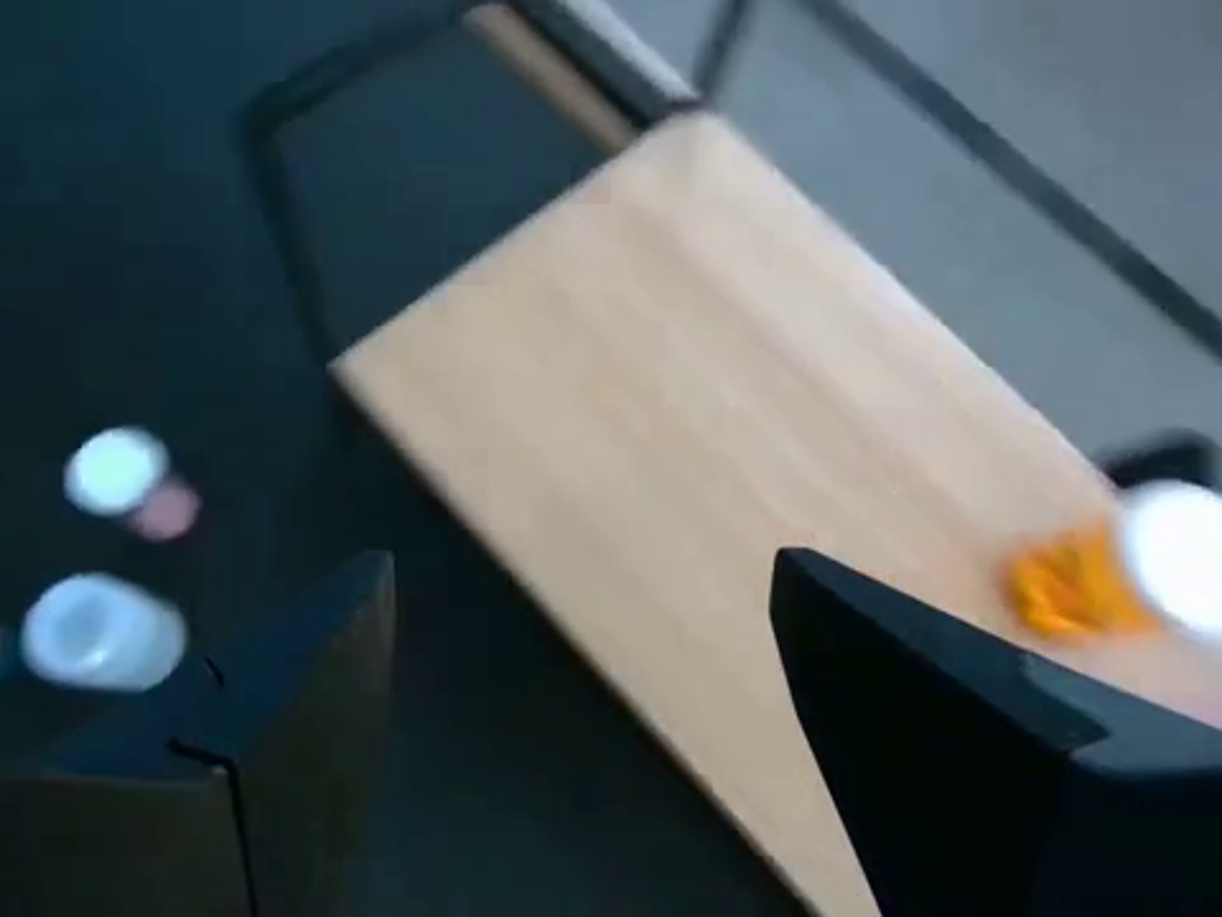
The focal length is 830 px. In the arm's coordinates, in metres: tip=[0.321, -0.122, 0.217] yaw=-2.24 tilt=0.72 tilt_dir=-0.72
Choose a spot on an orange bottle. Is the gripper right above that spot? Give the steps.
Orange bottle: at (1129, 566)
Spot straight below the gripper: (527, 707)
Offset right in the image ≈ 0.176 m
Offset up in the image ≈ 0.035 m
Image right, in the arm's axes = (cos(yaw), sin(yaw)) = (cos(-2.24), sin(-2.24)) = (-0.620, -0.784)
Image up, in the arm's axes = (-sin(yaw), cos(yaw)) = (0.784, -0.620)
Move = offset right × image right + offset up × image up = 0.176 × (-0.620, -0.784) + 0.035 × (0.784, -0.620) = (-0.082, -0.160) m
New position = tip + move = (0.321, -0.122) + (-0.082, -0.160) = (0.239, -0.282) m
Distance to move = √((-0.082)² + (-0.160)²) = 0.180 m
Lined up (within 0.02 m)? 0.180 ≥ 0.02, so no
